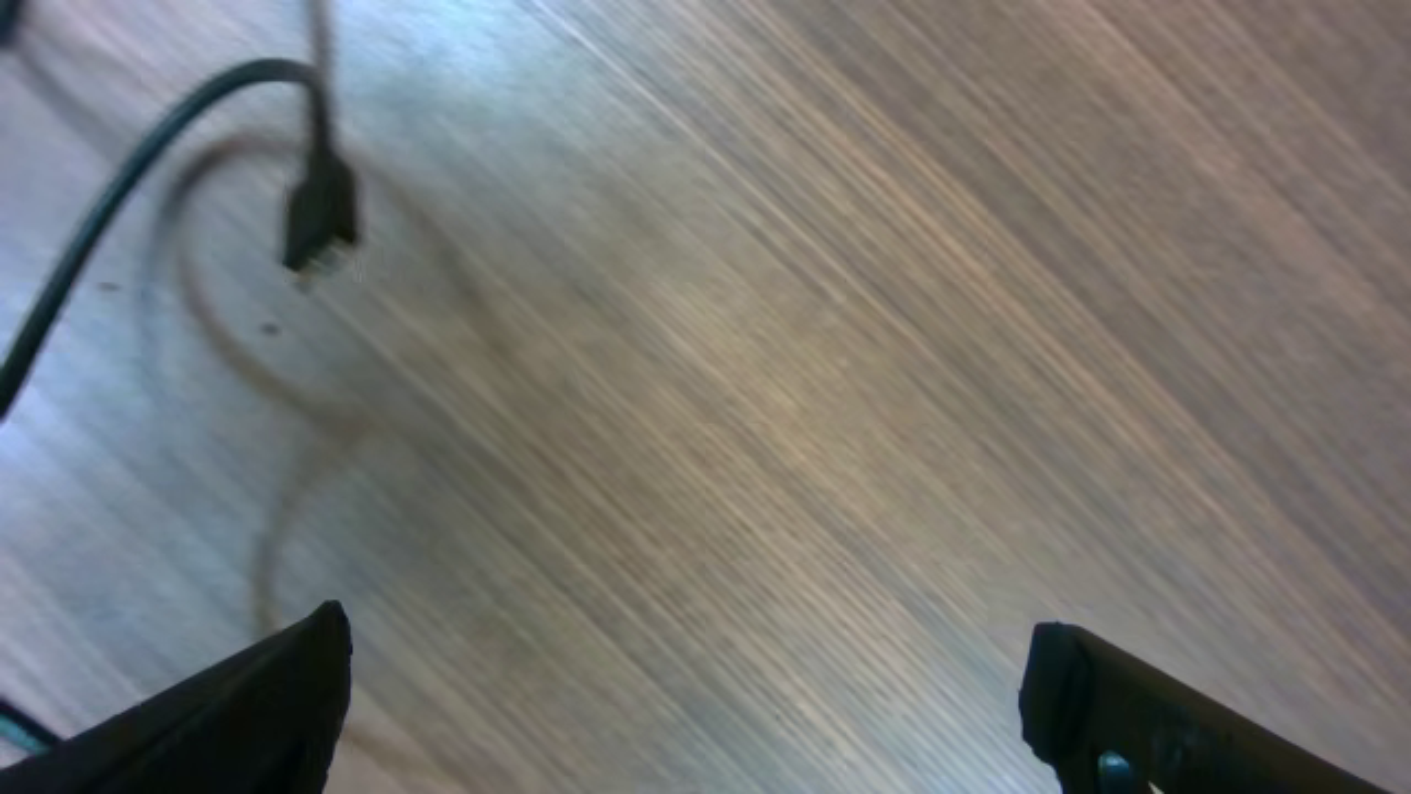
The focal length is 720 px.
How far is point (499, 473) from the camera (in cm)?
21.1
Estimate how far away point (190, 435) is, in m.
0.210
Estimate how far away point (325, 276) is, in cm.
21.0
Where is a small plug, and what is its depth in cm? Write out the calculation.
Pixel: (320, 230)
Edge pixels: (319, 269), (329, 148)
Apparent span = √((329 − 319)² + (269 − 148)²) = 121 px
Physical span ≈ 3.6 cm
Depth = focal length × physical span ÷ apparent span = 720 × 3.6 ÷ 121 = 21.4 cm
